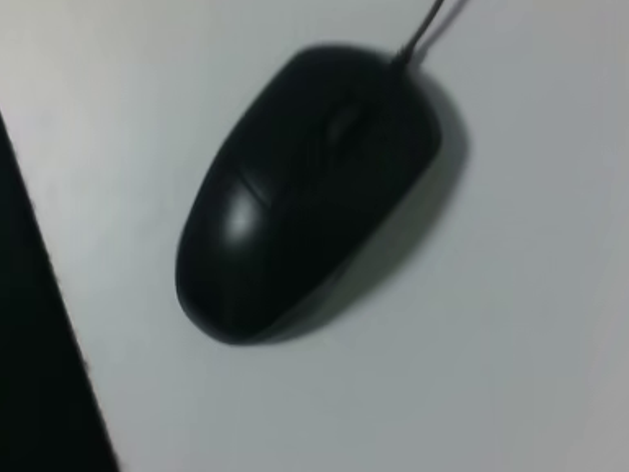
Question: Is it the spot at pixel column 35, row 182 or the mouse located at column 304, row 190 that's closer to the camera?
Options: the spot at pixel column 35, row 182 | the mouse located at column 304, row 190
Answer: the mouse located at column 304, row 190

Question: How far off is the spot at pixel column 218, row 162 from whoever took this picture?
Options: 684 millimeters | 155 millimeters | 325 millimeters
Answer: 325 millimeters

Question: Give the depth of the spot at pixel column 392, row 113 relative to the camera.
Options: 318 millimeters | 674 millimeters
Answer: 318 millimeters

